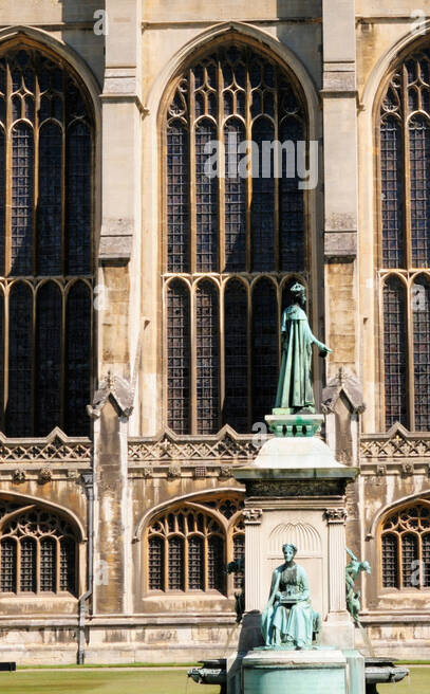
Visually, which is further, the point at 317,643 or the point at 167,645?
the point at 167,645

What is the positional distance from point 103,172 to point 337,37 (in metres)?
7.93

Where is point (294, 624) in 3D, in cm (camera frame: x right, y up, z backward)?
(96, -332, -2266)

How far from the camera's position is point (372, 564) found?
50.2 metres

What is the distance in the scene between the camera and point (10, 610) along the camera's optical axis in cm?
5122

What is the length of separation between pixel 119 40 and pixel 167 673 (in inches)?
803

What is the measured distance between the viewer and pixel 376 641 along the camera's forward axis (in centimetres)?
4888

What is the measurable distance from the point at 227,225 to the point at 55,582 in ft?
38.7

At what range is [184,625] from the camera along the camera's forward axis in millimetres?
49924

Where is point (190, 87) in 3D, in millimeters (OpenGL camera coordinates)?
(-745, 7869, -56205)

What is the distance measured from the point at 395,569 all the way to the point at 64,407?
36.5 ft

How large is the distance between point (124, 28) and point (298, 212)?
7539 mm

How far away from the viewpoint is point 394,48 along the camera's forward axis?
5538 cm

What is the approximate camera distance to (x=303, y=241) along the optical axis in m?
55.3

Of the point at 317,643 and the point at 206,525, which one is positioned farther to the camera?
the point at 206,525

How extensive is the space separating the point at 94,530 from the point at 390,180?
13865 mm

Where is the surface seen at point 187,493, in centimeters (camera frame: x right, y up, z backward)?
(-74, -397, -5118)

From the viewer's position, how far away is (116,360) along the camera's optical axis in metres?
52.3

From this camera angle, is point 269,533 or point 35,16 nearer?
point 269,533

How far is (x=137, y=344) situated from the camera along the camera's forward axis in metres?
53.4

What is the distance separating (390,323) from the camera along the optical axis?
2170 inches
